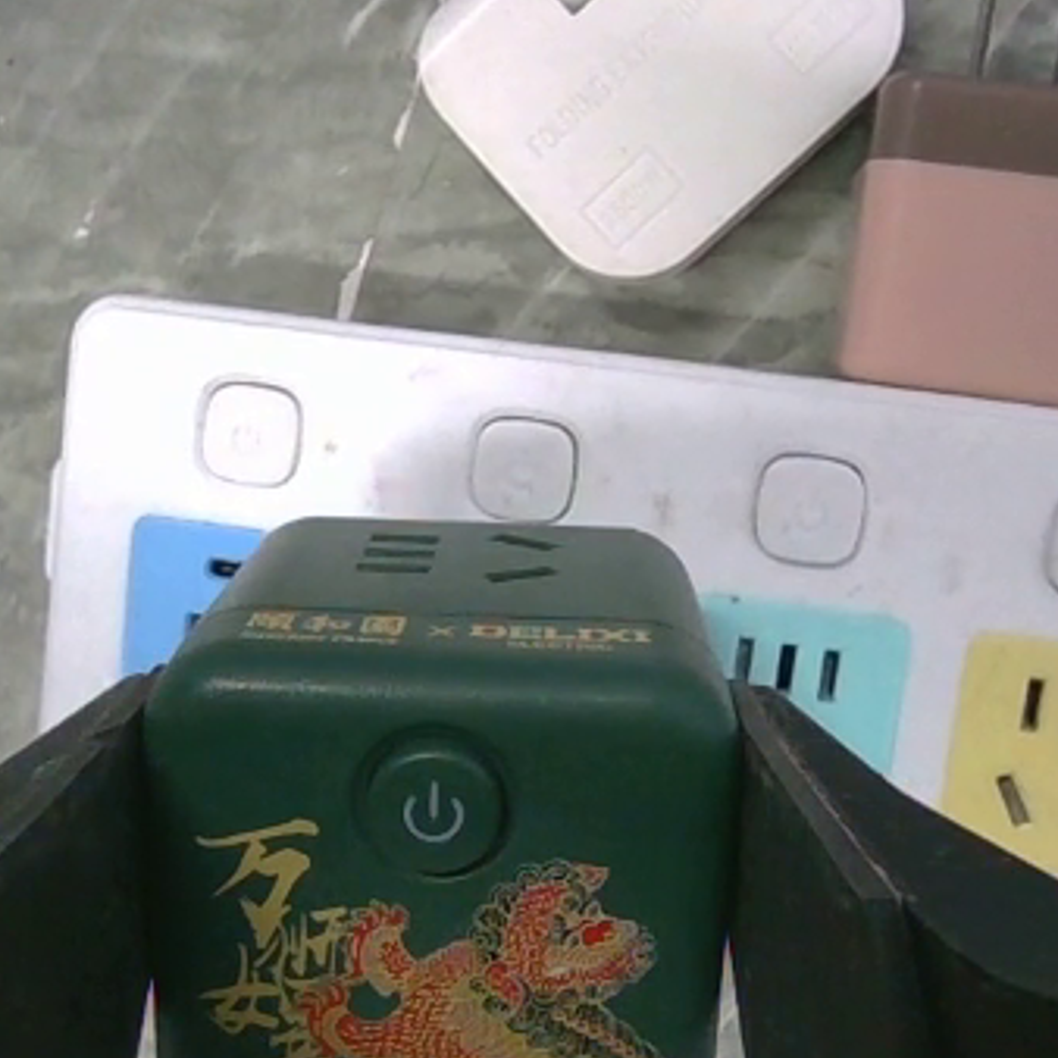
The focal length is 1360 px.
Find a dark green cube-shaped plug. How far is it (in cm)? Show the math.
Pixel: (442, 759)
Edges: (153, 835), (731, 862)
Apparent size = √((731 − 153)² + (862 − 835)²) = 579 px
Actual size ≈ 5.4 cm
Distance from the camera = focal length × actual size / apparent size = 1360 × 5.4 / 579 = 12.7 cm
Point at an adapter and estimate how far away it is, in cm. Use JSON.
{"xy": [665, 39], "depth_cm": 20.6}
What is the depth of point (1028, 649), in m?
0.195
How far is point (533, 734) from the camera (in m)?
0.122
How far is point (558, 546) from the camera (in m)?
0.163
